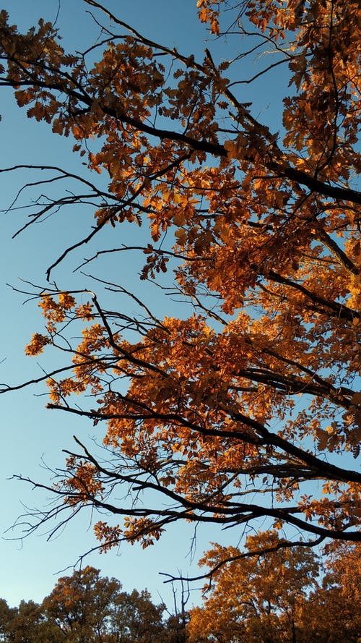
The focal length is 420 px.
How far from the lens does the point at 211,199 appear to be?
4.30 m

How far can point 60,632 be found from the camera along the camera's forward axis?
29172 millimetres

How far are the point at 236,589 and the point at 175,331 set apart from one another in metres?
20.8

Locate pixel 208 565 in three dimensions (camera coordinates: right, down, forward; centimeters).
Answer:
(122, 1069, 1827)

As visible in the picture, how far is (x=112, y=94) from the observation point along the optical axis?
299cm

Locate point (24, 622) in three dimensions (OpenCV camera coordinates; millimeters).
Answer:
(-11415, 21933, 30359)

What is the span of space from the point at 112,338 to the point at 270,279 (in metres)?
3.28

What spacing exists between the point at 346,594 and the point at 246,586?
6124mm

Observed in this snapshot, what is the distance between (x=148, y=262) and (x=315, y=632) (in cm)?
2430

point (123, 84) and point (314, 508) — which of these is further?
point (314, 508)

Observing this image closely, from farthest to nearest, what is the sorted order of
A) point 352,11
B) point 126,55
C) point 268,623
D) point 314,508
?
1. point 268,623
2. point 314,508
3. point 126,55
4. point 352,11

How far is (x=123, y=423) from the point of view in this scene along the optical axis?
6.35 meters

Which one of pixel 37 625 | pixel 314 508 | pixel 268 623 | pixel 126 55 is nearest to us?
pixel 126 55

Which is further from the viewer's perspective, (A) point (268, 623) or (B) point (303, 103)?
(A) point (268, 623)

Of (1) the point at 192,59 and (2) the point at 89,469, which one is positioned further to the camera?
(2) the point at 89,469

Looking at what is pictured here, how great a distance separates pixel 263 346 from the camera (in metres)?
6.77

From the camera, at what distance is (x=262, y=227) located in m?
4.98

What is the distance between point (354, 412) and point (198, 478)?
14.3 ft

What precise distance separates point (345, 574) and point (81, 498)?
87.9 ft

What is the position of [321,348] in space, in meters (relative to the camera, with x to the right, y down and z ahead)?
(2.17, 0.41, 6.39)

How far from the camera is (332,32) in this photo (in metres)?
2.93

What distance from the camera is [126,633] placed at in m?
33.0

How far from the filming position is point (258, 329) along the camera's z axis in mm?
8859
